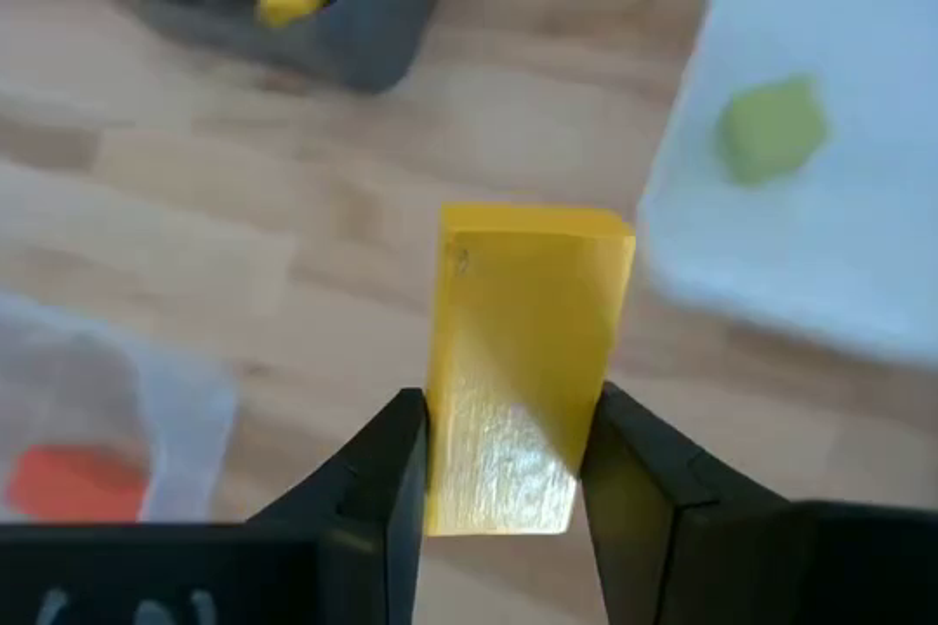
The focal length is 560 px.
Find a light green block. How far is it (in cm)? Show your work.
Position in the image: (772, 129)
Edge pixels: (757, 87), (785, 173)
Apparent span = sqrt((785 - 757)**2 + (173 - 87)**2) = 90 px
True span ~ 3.7 cm
Depth = focal length * true span / apparent span = 560 * 3.7 / 90 = 23.0 cm
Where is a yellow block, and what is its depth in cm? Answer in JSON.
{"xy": [534, 259], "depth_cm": 8.3}
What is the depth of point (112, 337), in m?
0.322
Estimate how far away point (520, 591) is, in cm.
25.7
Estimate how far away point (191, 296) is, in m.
0.313
